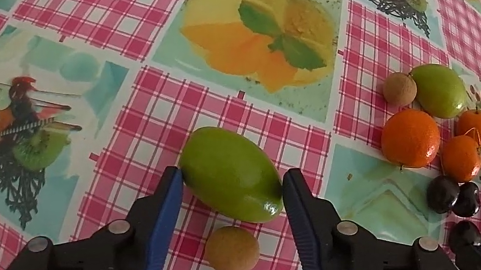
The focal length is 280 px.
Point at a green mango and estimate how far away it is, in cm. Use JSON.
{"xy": [228, 173], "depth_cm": 11.2}
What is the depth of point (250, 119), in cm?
16.1
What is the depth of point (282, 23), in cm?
19.0
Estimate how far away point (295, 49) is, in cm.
18.4
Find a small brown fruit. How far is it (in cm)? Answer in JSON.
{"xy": [399, 86], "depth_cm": 16.6}
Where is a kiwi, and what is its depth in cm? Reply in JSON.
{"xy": [37, 152], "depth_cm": 13.1}
